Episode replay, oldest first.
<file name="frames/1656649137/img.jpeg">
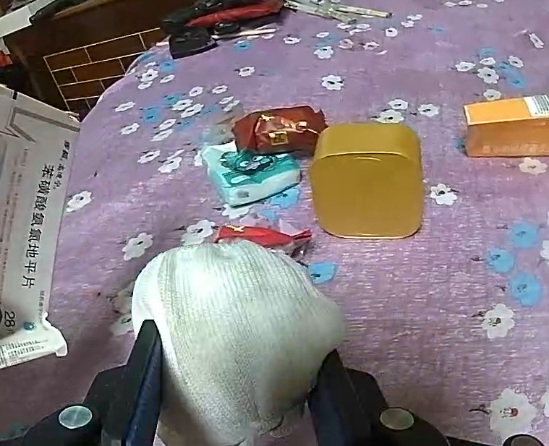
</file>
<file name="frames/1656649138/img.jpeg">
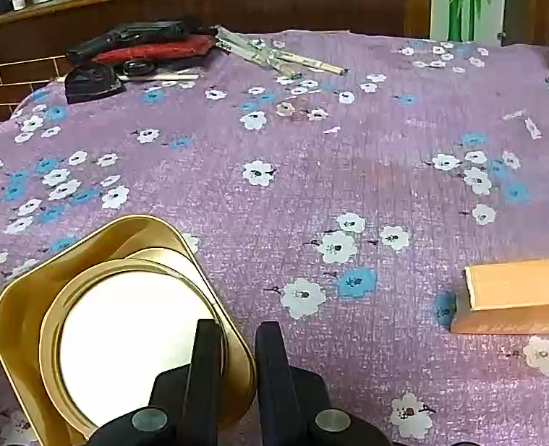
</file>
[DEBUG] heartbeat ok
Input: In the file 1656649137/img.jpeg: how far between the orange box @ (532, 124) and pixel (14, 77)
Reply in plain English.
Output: As the crow flies, the orange box @ (532, 124) to pixel (14, 77) is 131.4 cm.
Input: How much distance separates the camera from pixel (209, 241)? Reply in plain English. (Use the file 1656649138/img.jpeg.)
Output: The distance from the camera to pixel (209, 241) is 26.0 cm.
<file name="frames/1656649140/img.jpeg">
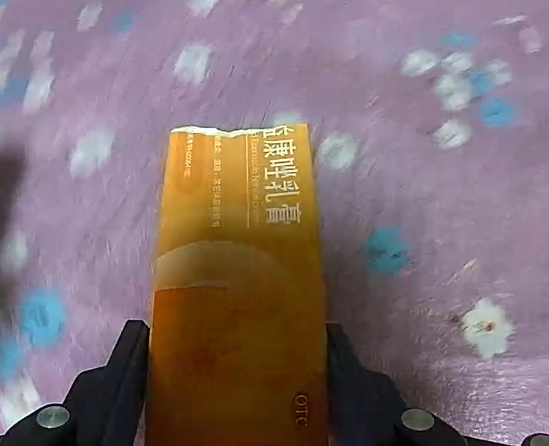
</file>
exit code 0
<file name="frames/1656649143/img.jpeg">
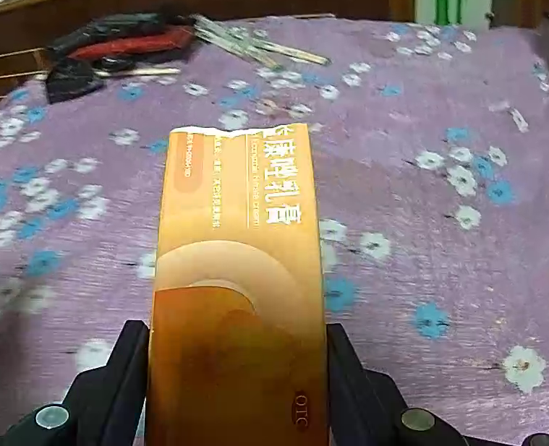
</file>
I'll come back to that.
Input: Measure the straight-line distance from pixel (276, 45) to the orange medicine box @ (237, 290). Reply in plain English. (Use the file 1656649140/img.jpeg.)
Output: The straight-line distance between pixel (276, 45) and the orange medicine box @ (237, 290) is 20.7 cm.
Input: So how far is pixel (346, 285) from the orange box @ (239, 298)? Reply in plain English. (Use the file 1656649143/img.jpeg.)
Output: Measured in 3D, the distance from pixel (346, 285) to the orange box @ (239, 298) is 13.2 cm.
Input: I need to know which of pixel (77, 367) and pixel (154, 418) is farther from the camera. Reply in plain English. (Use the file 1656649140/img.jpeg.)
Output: From the camera's viewpoint, the farther of pixel (77, 367) and pixel (154, 418) is pixel (77, 367).
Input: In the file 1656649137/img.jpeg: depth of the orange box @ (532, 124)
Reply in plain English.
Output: Measured from the camera, the orange box @ (532, 124) is 26.2 cm away.
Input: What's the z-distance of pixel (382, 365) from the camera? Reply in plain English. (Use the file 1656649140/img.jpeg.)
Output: The distance between the lens and pixel (382, 365) is 15.9 cm.
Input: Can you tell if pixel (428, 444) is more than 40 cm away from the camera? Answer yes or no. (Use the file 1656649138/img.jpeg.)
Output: no
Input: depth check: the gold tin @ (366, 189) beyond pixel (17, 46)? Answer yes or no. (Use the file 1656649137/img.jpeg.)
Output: no
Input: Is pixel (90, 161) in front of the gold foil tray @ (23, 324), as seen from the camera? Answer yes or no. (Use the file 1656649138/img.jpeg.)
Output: no
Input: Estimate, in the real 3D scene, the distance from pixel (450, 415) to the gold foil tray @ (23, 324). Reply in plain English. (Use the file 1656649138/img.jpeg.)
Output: A straight line from pixel (450, 415) to the gold foil tray @ (23, 324) would be 16.5 cm long.
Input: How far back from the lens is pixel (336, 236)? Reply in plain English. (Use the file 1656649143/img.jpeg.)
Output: Looking through the camera, pixel (336, 236) is about 26.4 cm away.
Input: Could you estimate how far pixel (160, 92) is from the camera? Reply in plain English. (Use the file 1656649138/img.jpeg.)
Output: Seen from the camera, pixel (160, 92) lies at a depth of 45.5 cm.
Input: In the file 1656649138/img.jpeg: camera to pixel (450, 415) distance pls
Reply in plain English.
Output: The distance from the camera to pixel (450, 415) is 16.5 cm.
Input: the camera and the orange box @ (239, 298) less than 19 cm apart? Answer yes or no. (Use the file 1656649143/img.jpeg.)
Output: yes
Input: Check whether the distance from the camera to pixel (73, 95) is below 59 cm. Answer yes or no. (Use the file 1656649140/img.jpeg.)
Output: yes
